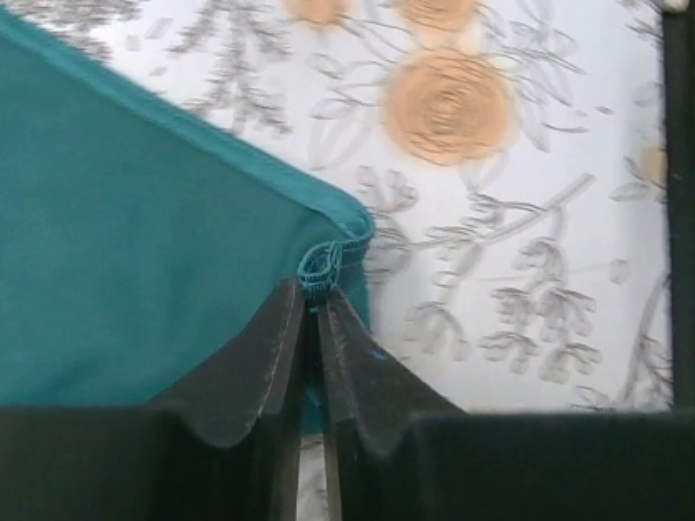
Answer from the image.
I'd like the distance from the camera to the spot at pixel [660, 55]. No need to be exact. Tell me briefly.
Close to 21 cm.
Quick one: depth of the spot at pixel [417, 155]? No need to be exact. Tell me briefly.
Close to 19 cm.
Please report the distance between the lens and the spot at pixel [589, 365]. No need to be exact. Tell me briefly.
Approximately 18 cm.
